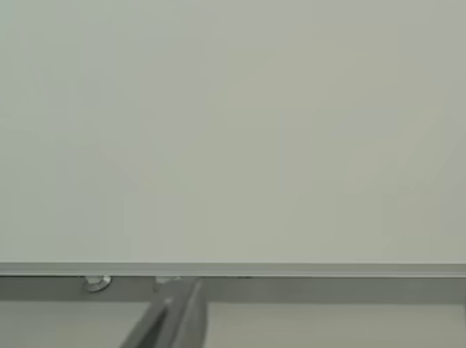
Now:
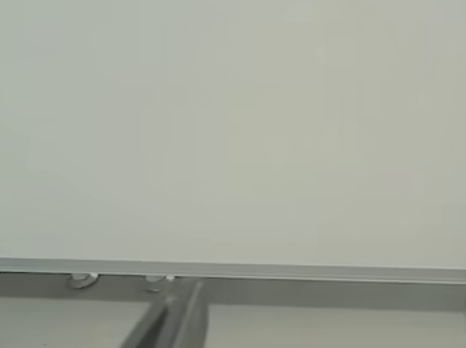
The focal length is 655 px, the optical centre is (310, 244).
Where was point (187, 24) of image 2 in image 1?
[197, 46]
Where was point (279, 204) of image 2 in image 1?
[279, 206]
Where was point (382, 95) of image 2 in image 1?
[369, 106]
